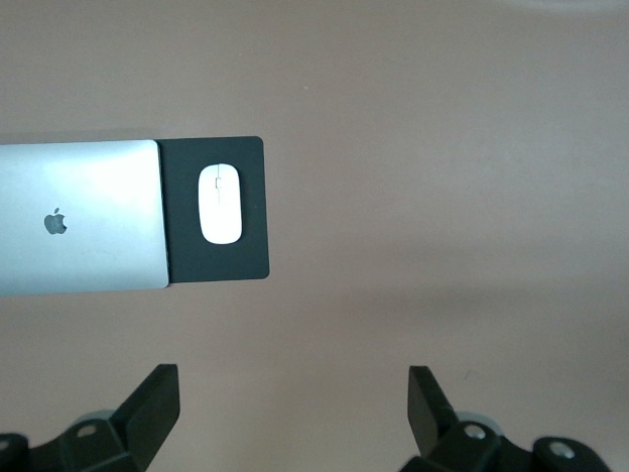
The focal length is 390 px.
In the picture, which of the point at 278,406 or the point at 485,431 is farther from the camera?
the point at 278,406

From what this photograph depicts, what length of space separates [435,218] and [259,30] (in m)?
0.373

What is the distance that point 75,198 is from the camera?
21.54 inches

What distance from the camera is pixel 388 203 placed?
22.98 inches

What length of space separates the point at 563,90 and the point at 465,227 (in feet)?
0.833

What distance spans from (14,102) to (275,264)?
1.396ft

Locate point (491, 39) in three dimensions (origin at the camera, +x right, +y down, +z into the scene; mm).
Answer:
(260, -289, 570)

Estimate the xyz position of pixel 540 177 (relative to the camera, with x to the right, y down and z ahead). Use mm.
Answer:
(347, -90, 593)

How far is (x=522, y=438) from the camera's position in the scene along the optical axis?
633mm

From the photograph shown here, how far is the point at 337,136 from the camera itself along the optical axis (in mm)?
570

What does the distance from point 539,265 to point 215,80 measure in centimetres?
56.4

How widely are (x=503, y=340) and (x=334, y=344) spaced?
0.889ft

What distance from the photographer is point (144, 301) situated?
0.577 meters

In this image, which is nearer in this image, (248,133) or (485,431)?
(485,431)

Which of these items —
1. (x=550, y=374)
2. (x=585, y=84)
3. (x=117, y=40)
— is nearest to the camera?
(x=117, y=40)

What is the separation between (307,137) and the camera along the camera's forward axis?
0.568 metres

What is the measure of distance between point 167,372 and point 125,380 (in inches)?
20.69

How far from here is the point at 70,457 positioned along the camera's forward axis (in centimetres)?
9.5

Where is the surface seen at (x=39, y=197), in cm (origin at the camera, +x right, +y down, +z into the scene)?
(-38.4, -5.4, 54.4)

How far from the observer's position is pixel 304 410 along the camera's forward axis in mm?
608

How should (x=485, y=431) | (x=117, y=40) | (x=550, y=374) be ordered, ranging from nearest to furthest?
(x=485, y=431), (x=117, y=40), (x=550, y=374)

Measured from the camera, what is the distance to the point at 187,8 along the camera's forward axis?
54.2cm

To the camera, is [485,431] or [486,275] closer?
[485,431]
